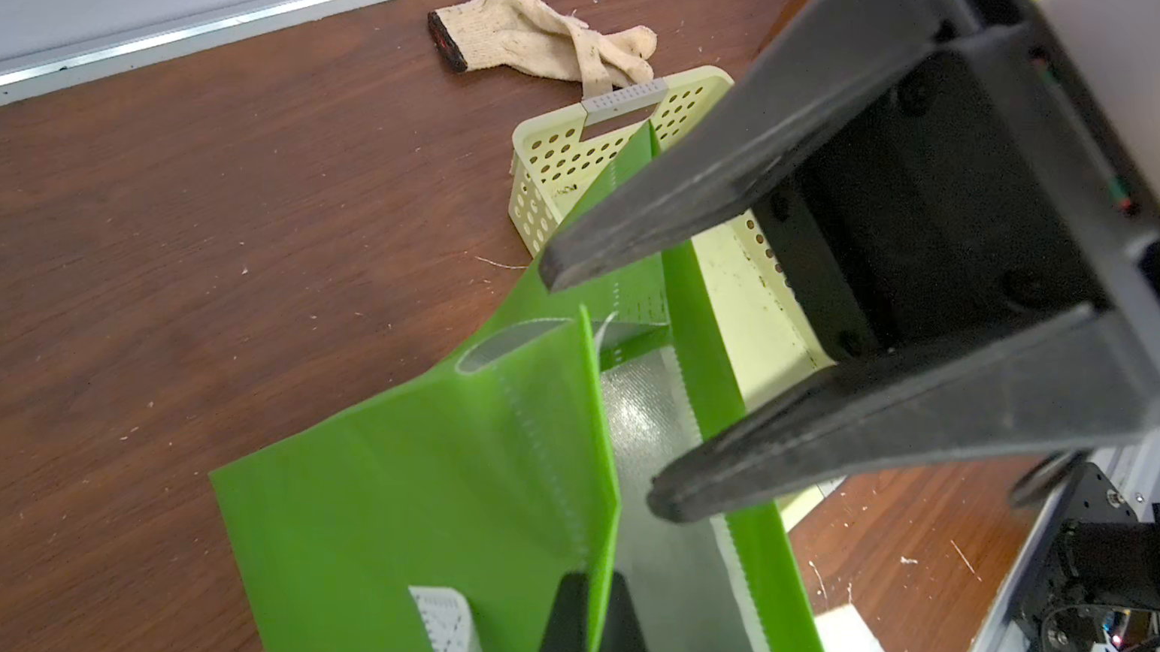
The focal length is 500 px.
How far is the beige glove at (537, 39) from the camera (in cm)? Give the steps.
Real size ≈ 21.0 cm
Edges: (428, 19), (649, 61)
Size in the image = √((649 - 428)² + (61 - 19)²) = 225 px
Distance = focal length · real size / size in the image = 500 · 21.0 / 225 = 46.7 cm
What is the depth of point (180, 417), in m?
0.303
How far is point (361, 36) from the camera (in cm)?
43.7
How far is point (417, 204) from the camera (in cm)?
39.6
